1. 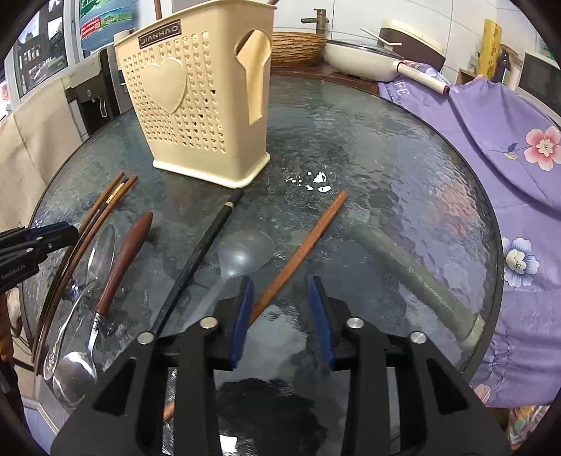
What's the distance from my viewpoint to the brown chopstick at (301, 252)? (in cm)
14.8
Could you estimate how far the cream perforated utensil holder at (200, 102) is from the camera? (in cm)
13.1
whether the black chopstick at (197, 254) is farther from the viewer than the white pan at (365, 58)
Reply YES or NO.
NO
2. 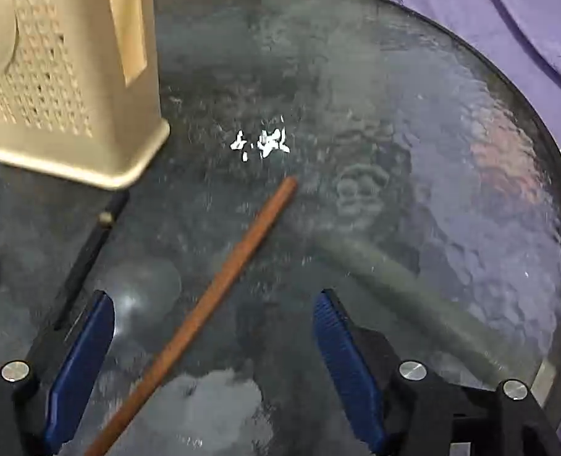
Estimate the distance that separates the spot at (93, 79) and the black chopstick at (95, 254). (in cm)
8.2
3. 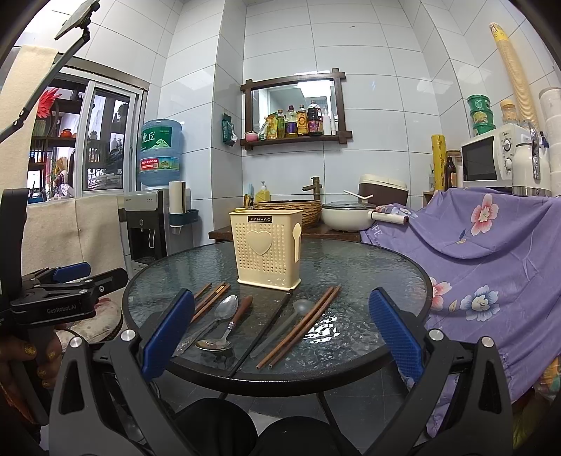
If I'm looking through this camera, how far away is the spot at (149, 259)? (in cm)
107.0
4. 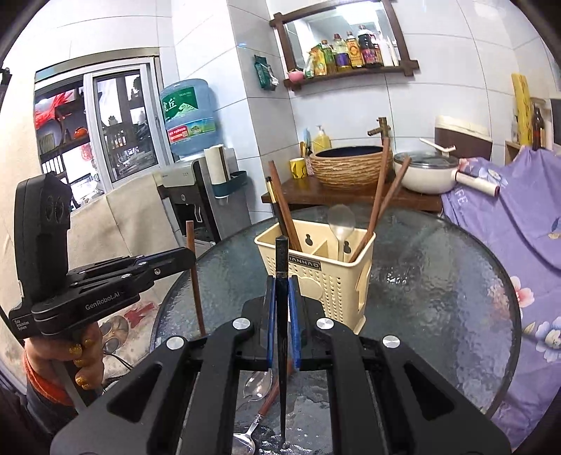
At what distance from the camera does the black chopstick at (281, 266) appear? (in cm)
12.0
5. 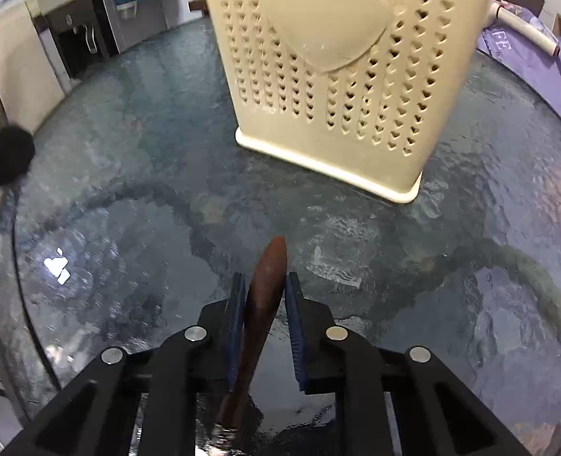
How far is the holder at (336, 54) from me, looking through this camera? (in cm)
10.5
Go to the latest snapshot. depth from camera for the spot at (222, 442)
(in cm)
9.3
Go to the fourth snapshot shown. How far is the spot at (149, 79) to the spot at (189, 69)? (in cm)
25.8
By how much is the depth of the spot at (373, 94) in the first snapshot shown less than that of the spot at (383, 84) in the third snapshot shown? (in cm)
71.8
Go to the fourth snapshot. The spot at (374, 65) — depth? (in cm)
75.1
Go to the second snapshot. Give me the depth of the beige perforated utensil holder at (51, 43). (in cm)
12.5
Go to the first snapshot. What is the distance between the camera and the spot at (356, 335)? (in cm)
6.6
